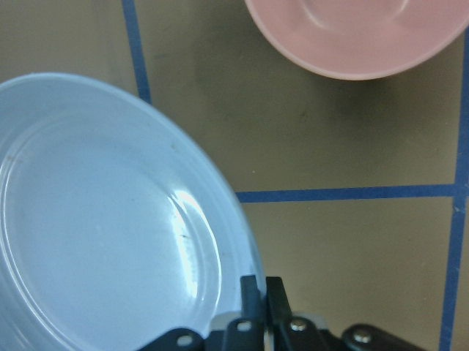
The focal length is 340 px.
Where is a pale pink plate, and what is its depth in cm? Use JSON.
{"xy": [342, 39], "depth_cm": 22.2}
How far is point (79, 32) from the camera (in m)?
0.27
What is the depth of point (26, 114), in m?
0.18
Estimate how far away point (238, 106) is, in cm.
26.8
